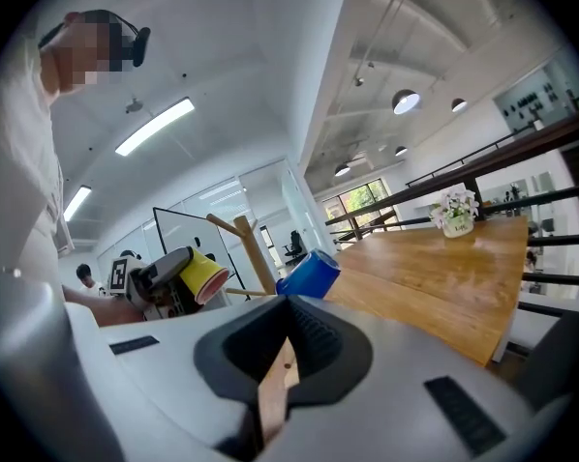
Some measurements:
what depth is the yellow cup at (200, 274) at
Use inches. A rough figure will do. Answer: 7 inches.
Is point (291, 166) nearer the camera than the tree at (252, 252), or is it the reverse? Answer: The tree at (252, 252).
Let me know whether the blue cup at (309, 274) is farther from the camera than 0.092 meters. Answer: Yep.
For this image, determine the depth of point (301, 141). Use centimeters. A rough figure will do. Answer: 197 centimeters.
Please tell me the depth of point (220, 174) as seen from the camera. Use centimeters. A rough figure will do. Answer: 239 centimeters.
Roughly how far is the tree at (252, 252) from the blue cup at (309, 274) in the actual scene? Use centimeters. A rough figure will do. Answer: 9 centimeters.
